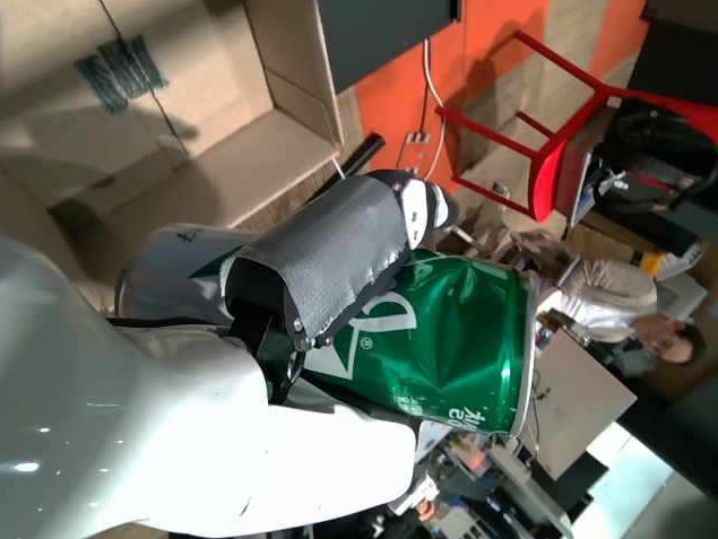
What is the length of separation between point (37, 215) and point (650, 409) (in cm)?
550.8

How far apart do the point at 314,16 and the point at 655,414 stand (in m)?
5.46

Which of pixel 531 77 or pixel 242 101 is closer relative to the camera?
pixel 242 101

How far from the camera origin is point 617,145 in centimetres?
145.5

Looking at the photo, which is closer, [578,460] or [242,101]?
[242,101]

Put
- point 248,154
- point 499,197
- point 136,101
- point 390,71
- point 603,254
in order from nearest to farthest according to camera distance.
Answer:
point 136,101, point 248,154, point 390,71, point 499,197, point 603,254

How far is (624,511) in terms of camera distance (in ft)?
14.78

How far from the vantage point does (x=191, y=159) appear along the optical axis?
1.249 feet

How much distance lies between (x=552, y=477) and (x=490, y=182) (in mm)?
1453

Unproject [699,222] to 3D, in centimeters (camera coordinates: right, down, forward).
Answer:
(223.9, -31.2, 287.8)

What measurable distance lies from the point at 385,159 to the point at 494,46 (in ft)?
2.08

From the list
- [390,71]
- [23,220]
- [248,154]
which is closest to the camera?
[23,220]

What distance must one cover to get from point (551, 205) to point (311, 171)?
5.438 feet

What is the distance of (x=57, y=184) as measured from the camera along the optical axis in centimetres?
32.1

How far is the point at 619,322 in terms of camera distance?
2150 millimetres

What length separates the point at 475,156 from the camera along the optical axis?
2145 mm

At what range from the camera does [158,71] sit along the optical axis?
12.74 inches

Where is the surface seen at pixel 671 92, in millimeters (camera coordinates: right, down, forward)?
(1957, -1114, 2746)

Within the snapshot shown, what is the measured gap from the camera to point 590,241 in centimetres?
335.7

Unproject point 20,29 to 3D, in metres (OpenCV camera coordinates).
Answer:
(-0.200, -0.142, 0.262)

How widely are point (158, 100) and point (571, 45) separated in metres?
2.33

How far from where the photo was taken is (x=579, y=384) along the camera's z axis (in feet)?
5.08
